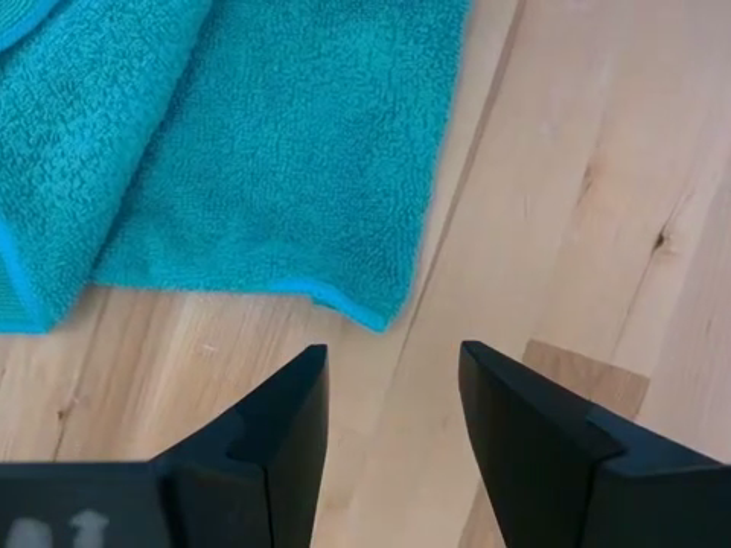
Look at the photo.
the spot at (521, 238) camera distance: 188 millimeters
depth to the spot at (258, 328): 192 millimeters
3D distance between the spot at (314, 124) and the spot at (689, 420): 178 millimeters
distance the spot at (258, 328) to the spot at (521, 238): 106 millimeters
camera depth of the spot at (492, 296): 188 millimeters
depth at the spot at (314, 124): 191 millimeters
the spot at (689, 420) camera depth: 183 millimeters
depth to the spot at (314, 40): 192 millimeters
